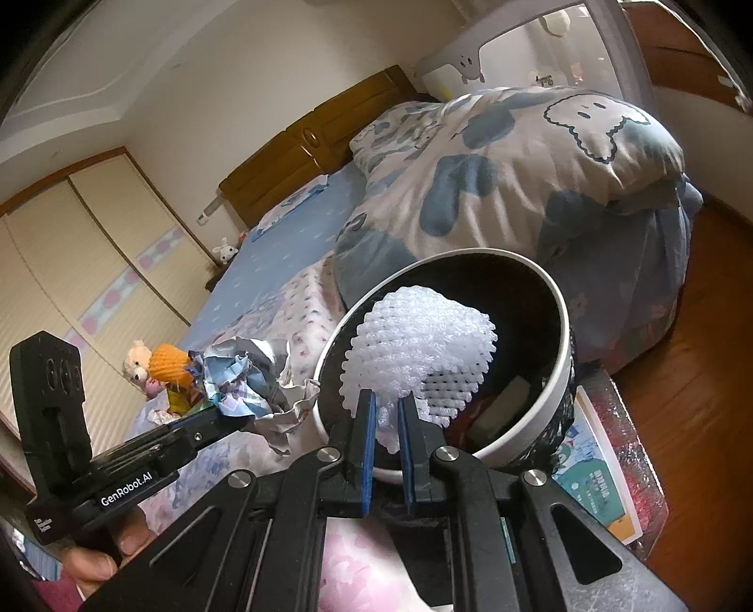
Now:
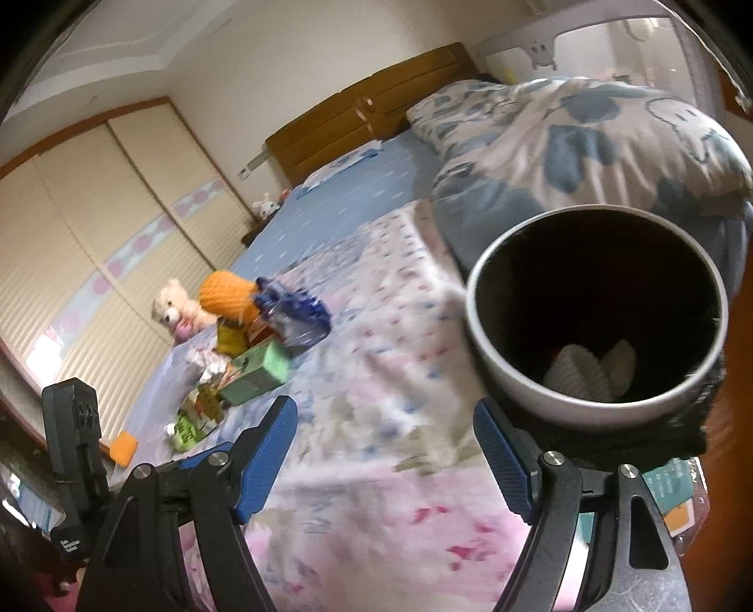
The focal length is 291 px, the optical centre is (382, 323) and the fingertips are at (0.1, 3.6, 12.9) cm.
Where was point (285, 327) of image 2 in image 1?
[208, 394]
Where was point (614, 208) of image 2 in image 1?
[471, 251]
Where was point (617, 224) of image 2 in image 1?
[475, 267]
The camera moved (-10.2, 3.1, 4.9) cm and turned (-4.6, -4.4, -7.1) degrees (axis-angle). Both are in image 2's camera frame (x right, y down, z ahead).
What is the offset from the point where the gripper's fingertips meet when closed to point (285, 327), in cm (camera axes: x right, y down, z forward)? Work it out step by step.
In image 1: (208, 394)
Lens distortion: too large to triangulate
Depth ≈ 26.9 cm
Right of the camera ≈ -9.4 cm
Down from the camera ≈ 0.4 cm
Offset = (right, down, depth) - fingertips = (-9.4, 0.4, 26.9) - (0.1, 3.6, 12.9) = (-9.5, -3.2, 14.0) cm
If I closed now, would that point be between the fingertips? no
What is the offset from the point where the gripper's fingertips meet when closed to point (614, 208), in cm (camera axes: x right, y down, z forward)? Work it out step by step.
In image 1: (471, 251)
Lens distortion: too large to triangulate
Depth ≈ 18.2 cm
Right of the camera ≈ 20.7 cm
Down from the camera ≈ -10.2 cm
Offset = (right, down, depth) - fingertips = (20.7, -10.2, 18.2) - (0.1, 3.6, 12.9) = (20.6, -13.8, 5.3) cm
If I closed now, would that point be between the fingertips? no
